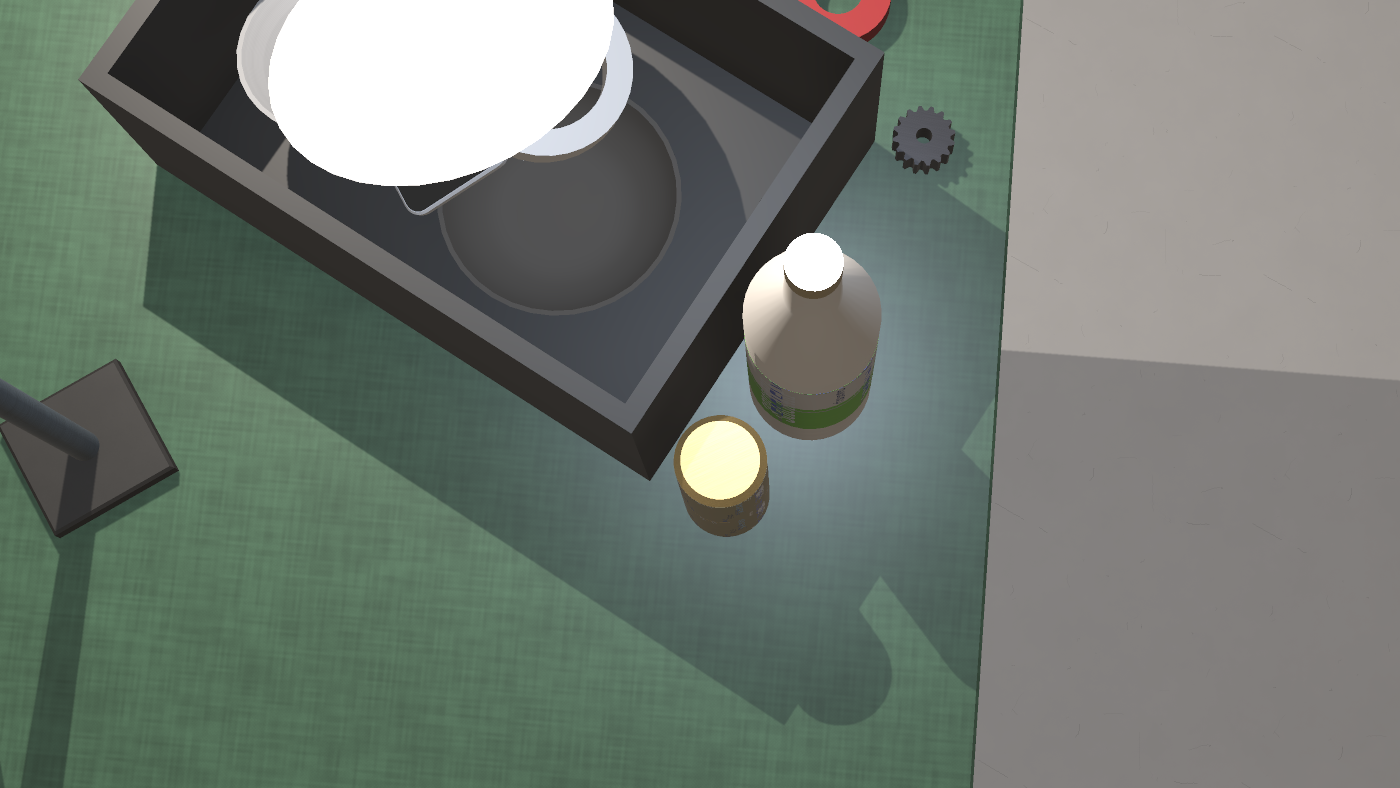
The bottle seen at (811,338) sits 125 cm from the camera.
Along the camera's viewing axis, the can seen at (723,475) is 133 cm out.
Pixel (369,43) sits 140 cm from the camera.
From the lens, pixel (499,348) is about 131 cm away.
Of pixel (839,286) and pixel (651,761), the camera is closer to pixel (839,286).
